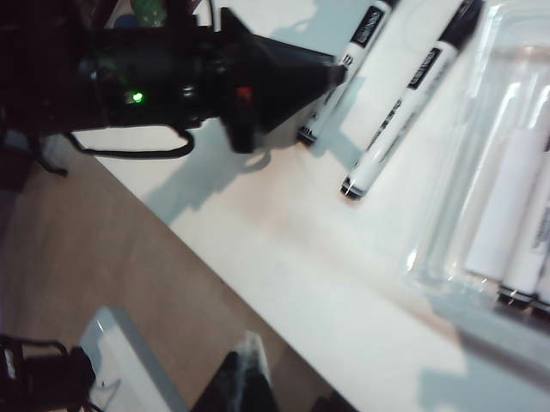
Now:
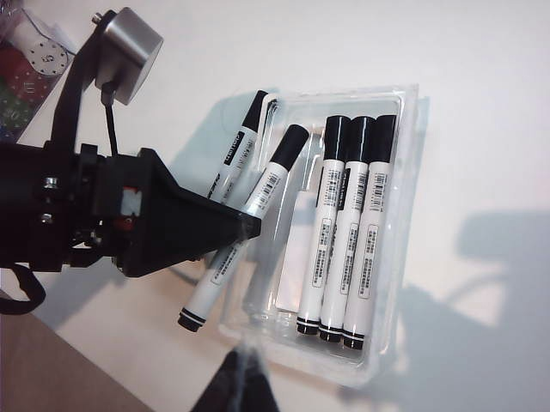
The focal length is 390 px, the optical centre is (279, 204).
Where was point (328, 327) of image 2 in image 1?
[548, 305]
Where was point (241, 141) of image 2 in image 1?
[436, 60]
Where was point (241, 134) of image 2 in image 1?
[437, 51]
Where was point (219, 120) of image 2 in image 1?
[401, 35]
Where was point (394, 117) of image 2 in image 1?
out of view
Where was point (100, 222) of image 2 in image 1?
moved
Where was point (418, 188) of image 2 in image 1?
out of view
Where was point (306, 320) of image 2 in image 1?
[515, 291]
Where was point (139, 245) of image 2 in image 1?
moved
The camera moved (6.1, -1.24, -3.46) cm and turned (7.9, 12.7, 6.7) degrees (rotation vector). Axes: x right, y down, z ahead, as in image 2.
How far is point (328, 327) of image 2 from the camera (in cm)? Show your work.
Same point in image 1: (548, 305)
Lens distortion: small
Without the rotation = (548, 305) rotated by (-7.9, -12.7, -6.7) degrees = (455, 324)
Parallax in x = 455 - 328 = 127 px
Pixels from centre = 455 - 279 = 176 px
Depth = (focal length * move right - pixels from centre * move ahead) / parallax = (390 * 6.1 - 176 * (-3.46)) / 127 = (2379 - (-608.96)) / 127 = 2987.96 / 127 = 23.5 cm
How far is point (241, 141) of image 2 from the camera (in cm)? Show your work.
Same point in image 1: (436, 60)
Lens distortion: small
Without the rotation = (436, 60) rotated by (-7.9, -12.7, -6.7) degrees = (325, 114)
Parallax in x = 325 - 241 = 84 px
Pixels from centre = 325 - 279 = 46 px
Depth = (focal length * move right - pixels from centre * move ahead) / parallax = (390 * 6.1 - 46 * (-3.46)) / 84 = (2379 - (-159.16)) / 84 = 2538.16 / 84 = 30.2 cm
